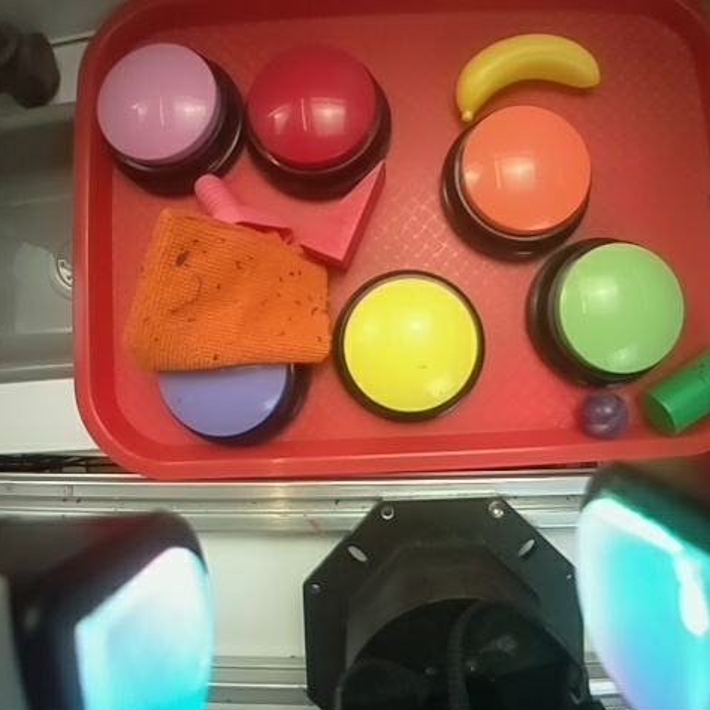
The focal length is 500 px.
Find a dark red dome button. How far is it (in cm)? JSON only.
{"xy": [316, 108], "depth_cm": 28.0}
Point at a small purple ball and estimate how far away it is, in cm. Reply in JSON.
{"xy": [603, 413], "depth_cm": 28.8}
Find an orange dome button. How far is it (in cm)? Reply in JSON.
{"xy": [523, 169], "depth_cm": 27.3}
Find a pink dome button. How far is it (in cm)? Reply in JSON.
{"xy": [163, 102], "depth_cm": 28.8}
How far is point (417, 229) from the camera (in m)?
0.30
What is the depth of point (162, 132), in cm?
28.9
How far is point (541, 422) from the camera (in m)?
0.30
